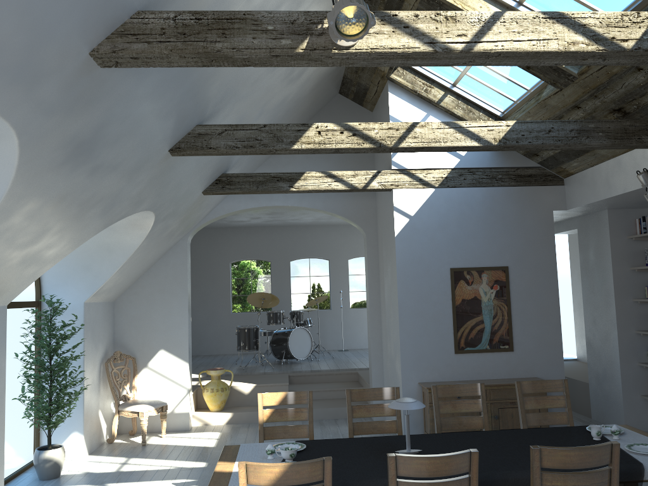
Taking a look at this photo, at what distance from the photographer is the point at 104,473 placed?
5955mm

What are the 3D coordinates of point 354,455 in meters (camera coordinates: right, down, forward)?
(0.20, 1.41, 3.73)

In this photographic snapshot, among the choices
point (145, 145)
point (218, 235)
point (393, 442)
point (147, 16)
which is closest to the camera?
point (147, 16)

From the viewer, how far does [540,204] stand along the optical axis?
709cm

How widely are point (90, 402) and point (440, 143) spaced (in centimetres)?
512

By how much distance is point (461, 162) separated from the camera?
278 inches

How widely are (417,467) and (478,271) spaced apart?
4.47m

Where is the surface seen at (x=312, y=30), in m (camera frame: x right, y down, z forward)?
(-0.06, -1.13, 2.99)

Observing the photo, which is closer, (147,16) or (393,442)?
(147,16)

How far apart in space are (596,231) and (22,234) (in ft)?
21.9

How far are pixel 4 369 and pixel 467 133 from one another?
14.8ft

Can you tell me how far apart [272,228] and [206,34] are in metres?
10.4

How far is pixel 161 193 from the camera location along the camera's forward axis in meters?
5.66

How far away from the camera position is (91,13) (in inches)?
105

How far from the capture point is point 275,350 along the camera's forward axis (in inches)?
429

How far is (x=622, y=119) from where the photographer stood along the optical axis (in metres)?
5.18

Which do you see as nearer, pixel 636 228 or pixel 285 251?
pixel 636 228

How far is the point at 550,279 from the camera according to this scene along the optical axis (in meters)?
7.01

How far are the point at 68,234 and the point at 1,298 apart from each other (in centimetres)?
76

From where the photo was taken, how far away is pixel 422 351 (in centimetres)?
682

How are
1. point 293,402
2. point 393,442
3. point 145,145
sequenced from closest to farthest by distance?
point 393,442 < point 145,145 < point 293,402

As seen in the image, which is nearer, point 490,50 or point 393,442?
point 490,50

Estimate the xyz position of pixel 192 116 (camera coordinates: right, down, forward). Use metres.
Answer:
(-1.09, -1.05, 4.68)
